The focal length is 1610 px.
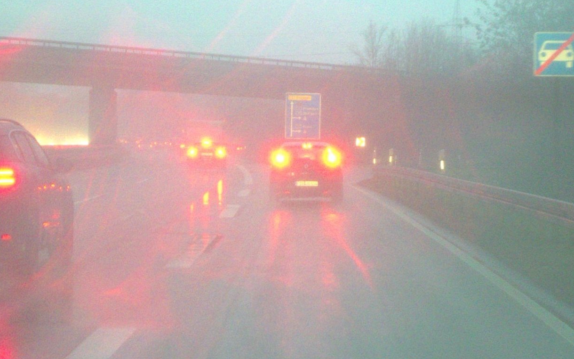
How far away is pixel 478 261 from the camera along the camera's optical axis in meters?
21.9

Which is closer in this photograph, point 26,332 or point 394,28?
point 26,332

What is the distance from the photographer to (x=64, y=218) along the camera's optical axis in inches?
600

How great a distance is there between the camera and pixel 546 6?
21717 millimetres

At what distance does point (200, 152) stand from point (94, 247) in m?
54.8

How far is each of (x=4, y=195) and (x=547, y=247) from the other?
9.01m

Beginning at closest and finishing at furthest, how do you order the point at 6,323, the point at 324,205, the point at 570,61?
the point at 6,323 < the point at 570,61 < the point at 324,205

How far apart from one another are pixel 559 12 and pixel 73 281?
906cm

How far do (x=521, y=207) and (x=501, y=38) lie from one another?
7.55ft

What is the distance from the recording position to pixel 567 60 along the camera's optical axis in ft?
71.1

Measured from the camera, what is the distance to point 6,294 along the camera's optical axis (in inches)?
597

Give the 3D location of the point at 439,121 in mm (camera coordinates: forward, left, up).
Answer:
(21933, -2076, 786)

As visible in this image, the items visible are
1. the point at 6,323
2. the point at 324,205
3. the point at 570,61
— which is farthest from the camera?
the point at 324,205

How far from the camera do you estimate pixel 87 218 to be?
1520cm

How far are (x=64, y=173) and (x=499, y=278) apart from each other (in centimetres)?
838

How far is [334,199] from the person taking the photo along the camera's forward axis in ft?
117

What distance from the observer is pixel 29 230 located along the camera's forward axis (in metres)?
15.2

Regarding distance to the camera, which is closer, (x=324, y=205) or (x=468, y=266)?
(x=468, y=266)

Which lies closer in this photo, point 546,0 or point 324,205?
point 546,0

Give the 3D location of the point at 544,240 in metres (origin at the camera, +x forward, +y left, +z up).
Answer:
(21.80, -3.50, -0.83)

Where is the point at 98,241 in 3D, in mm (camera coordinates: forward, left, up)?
(15162, 1761, -573)

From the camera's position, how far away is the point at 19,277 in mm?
15179

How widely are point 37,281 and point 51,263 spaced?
0.67 feet
